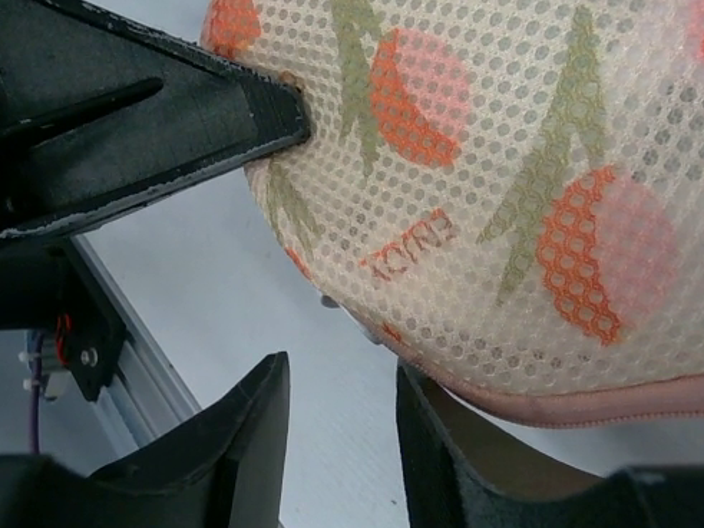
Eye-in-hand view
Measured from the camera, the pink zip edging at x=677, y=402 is 0.10 meters away.
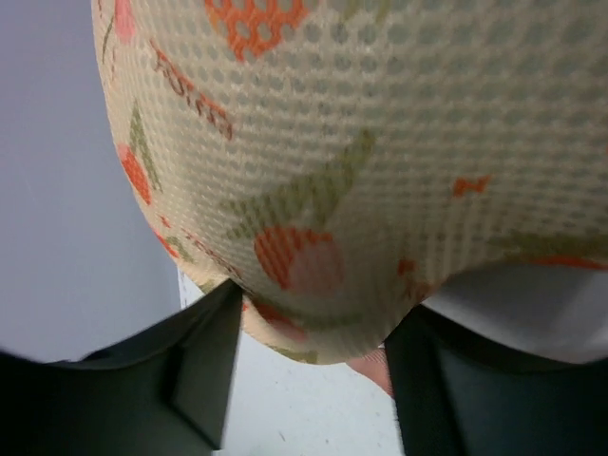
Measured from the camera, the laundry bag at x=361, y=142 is 0.07 meters away.
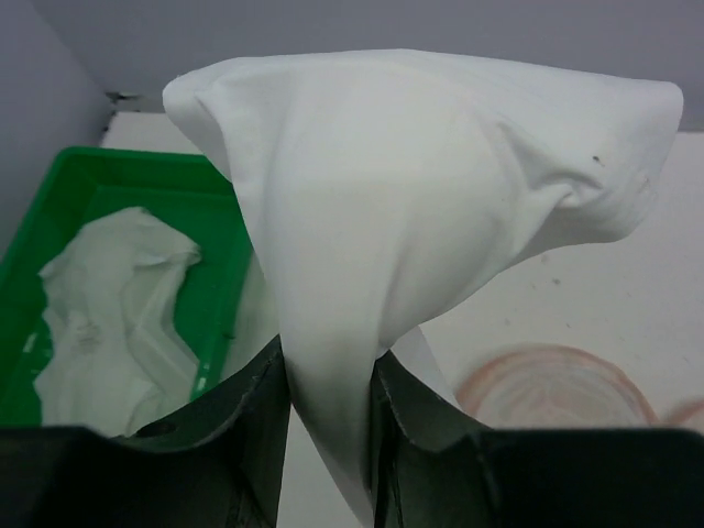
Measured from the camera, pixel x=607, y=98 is 0.11 meters away.
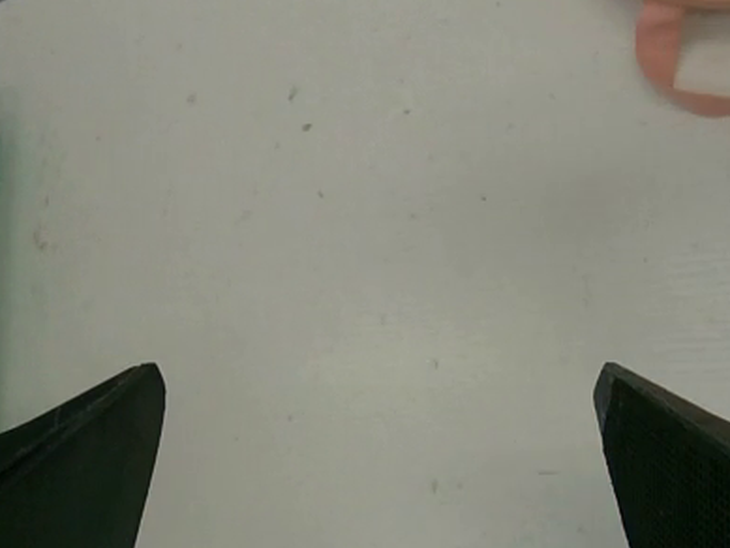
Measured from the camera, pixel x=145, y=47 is 0.56 meters away.
